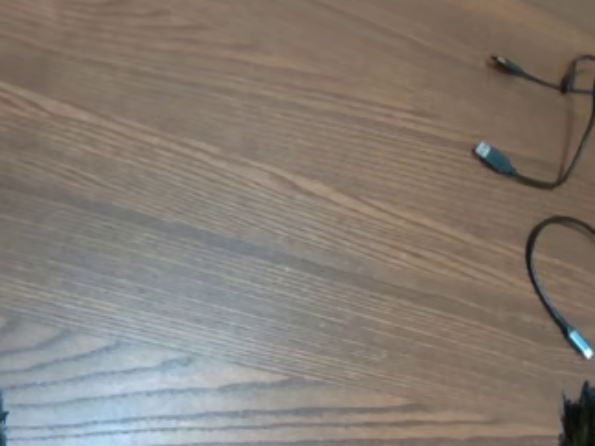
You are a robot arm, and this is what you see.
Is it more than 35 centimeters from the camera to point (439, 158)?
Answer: yes
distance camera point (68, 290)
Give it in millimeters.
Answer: ~375 millimeters
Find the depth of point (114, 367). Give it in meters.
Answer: ~0.368 meters
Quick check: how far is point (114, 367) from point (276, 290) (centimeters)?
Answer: ~12.6 centimeters
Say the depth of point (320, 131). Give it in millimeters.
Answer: ~520 millimeters
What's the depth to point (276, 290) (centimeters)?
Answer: ~43.8 centimeters
